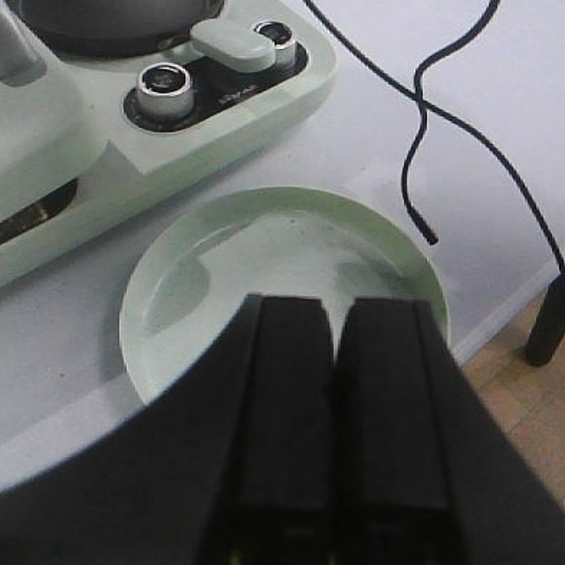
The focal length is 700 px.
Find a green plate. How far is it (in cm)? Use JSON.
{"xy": [282, 240], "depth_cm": 45.1}
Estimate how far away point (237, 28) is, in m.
0.44
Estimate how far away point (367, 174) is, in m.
0.51
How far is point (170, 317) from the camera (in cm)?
40.6
